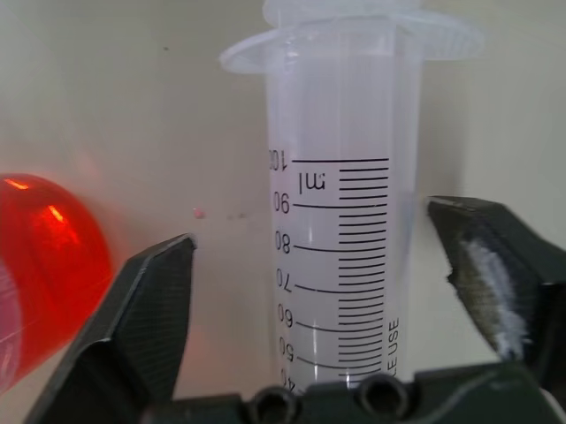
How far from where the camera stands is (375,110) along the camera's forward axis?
0.076 m

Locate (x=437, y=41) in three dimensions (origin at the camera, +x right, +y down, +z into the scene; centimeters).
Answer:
(4.1, -4.4, 8.8)

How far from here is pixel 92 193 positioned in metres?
0.119

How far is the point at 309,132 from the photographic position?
76 millimetres

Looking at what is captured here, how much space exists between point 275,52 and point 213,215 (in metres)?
0.054

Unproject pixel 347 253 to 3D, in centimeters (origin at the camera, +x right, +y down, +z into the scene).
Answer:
(1.6, 0.9, 8.1)

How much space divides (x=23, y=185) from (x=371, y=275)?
111 millimetres

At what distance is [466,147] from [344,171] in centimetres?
4.8

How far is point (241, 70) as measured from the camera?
9.7 cm

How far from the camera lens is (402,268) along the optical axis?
8.4cm

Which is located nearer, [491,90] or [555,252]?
[555,252]

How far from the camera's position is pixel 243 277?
11.1 cm

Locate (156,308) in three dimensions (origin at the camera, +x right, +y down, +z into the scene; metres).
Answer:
(-0.026, 0.021, 0.074)

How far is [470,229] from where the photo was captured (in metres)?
0.077

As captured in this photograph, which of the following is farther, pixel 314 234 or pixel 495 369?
pixel 314 234

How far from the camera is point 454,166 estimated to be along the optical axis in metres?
0.102

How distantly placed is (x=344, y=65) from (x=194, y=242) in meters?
0.067

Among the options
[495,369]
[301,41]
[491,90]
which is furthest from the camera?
[491,90]

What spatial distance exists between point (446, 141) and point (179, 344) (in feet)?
0.298

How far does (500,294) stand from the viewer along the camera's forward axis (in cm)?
6.9

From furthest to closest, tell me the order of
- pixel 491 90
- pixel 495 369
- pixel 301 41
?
pixel 491 90, pixel 301 41, pixel 495 369

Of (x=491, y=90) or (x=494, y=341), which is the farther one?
(x=491, y=90)

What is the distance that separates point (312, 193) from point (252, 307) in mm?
50
